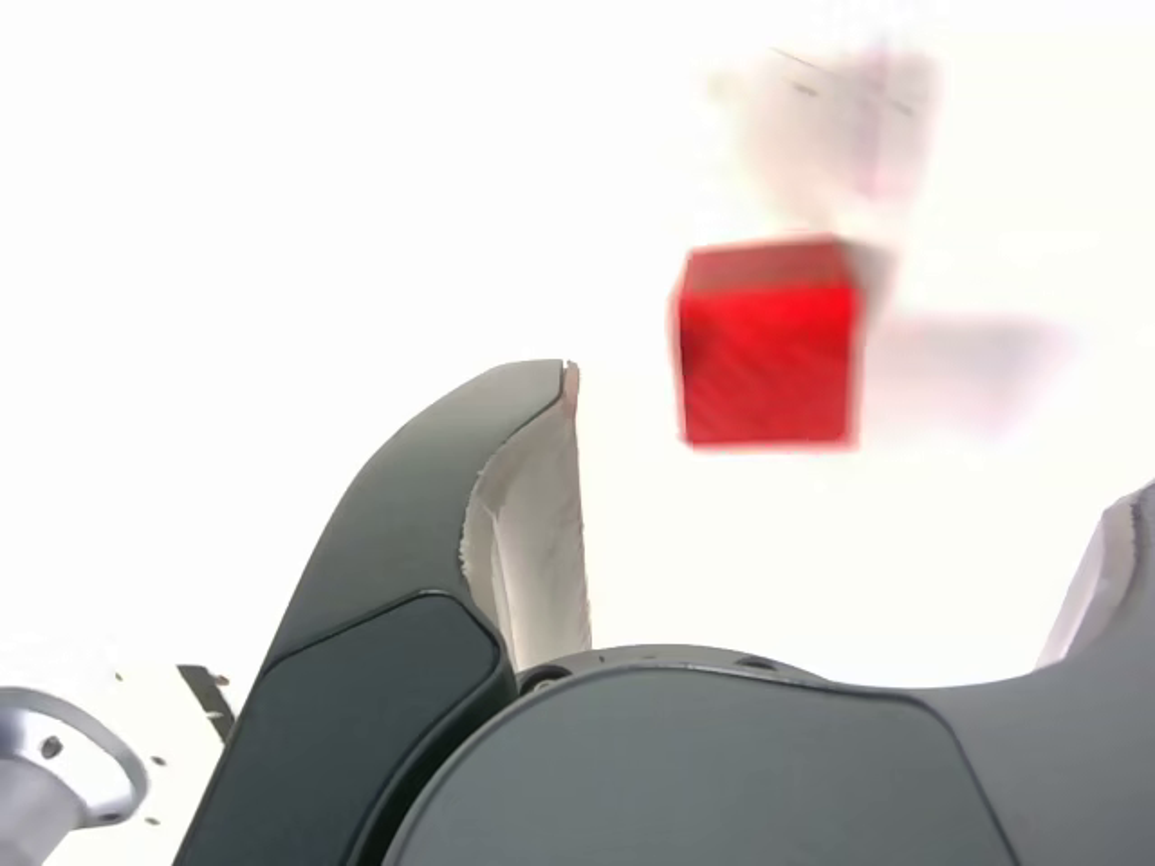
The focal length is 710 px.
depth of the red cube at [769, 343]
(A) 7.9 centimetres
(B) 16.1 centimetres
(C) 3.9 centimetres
(B)
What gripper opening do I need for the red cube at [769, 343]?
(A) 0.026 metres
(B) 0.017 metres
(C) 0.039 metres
(C)
